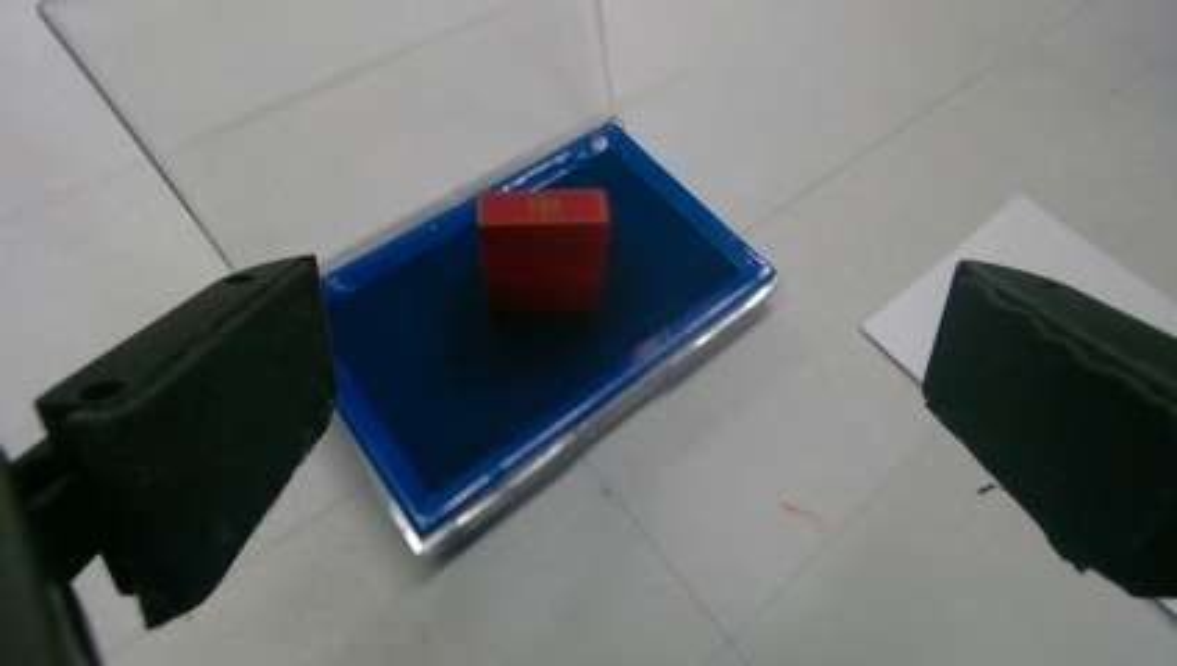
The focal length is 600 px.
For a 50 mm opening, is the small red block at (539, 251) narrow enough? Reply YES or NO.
YES
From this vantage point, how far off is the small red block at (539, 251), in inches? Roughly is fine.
approx. 6 in
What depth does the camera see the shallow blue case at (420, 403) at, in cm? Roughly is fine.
approx. 17 cm
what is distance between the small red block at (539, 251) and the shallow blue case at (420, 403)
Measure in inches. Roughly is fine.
approx. 2 in
